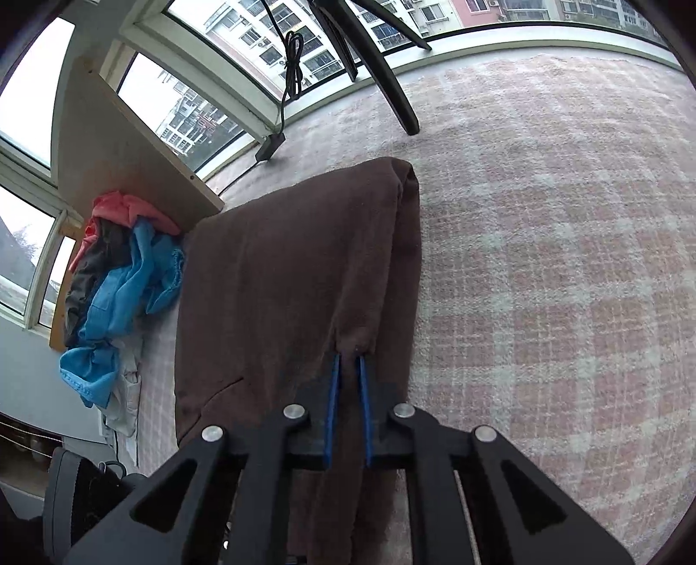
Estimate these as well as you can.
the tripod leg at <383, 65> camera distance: 0.16 m
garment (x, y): <283, 270>
